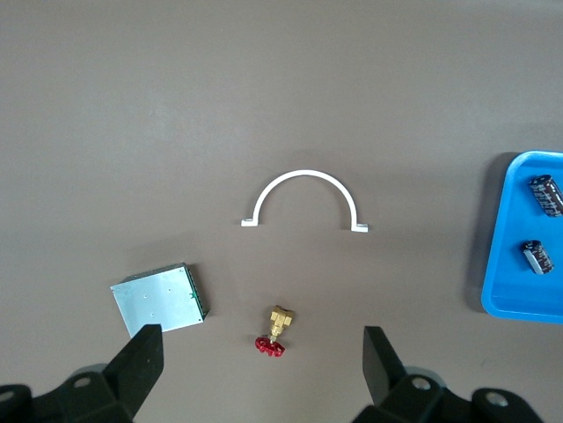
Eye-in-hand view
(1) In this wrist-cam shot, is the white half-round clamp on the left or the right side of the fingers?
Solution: right
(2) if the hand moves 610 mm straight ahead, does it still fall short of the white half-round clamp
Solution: no
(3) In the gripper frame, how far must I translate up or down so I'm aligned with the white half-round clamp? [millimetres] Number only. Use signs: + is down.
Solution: -12
